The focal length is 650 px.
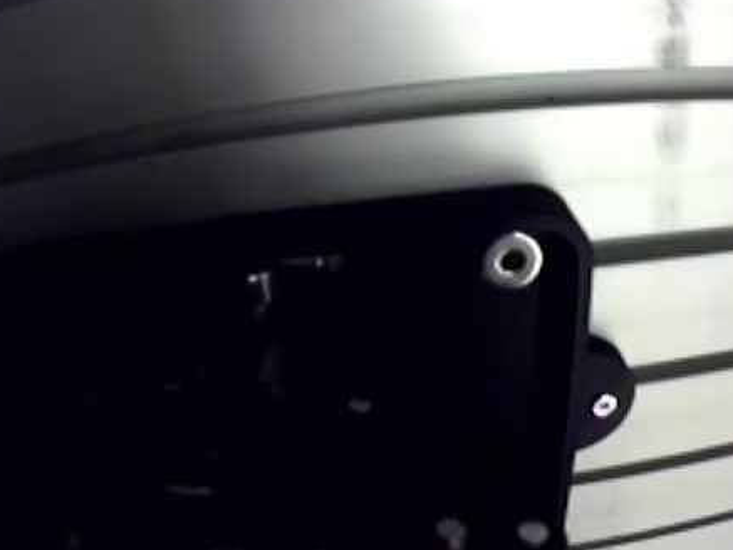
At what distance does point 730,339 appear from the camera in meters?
0.197

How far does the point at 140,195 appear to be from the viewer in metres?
0.171

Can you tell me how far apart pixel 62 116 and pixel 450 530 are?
14.1cm

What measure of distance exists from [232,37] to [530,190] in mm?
86

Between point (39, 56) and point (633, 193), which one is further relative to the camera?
point (633, 193)

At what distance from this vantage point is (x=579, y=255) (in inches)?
6.19

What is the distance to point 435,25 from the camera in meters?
0.147

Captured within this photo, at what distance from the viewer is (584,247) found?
0.156 m

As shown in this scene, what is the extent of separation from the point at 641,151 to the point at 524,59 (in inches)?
1.70

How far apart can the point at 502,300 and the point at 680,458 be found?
0.119 m

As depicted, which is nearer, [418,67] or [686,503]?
[418,67]

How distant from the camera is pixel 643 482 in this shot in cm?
23.4

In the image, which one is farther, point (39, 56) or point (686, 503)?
point (686, 503)

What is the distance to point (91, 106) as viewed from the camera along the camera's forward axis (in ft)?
0.512

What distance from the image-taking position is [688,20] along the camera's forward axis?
0.470ft

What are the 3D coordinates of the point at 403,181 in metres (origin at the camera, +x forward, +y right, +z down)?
(0.169, 0.010, -0.025)

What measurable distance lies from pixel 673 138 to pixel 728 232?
0.042 m

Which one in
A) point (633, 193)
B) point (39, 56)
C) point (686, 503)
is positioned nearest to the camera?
point (39, 56)

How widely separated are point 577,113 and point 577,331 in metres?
0.059

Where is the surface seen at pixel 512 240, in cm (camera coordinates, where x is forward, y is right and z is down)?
(17.3, 4.0, -0.9)

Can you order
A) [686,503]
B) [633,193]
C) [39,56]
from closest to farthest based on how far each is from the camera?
[39,56], [633,193], [686,503]

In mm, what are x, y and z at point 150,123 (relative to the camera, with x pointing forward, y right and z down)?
(159, -57, -40)

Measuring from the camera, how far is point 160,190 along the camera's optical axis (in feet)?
0.557
